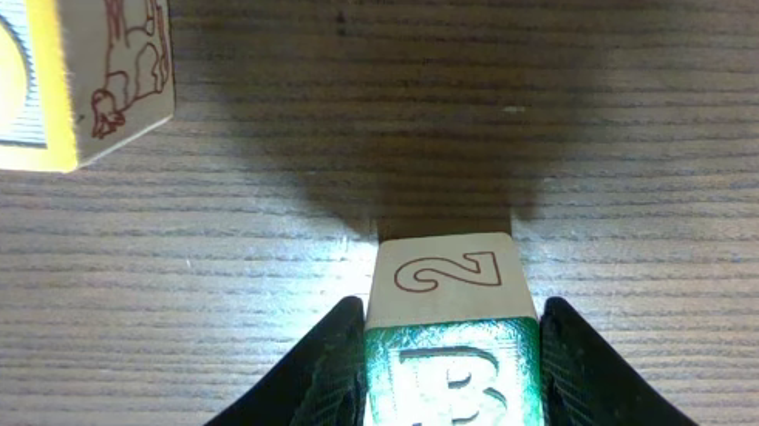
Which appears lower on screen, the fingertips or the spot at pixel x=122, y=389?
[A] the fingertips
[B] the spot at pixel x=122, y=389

[B] the spot at pixel x=122, y=389

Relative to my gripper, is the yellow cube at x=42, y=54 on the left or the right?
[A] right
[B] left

[B] left

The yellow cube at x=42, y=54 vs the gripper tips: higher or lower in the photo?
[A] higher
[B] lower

[A] higher

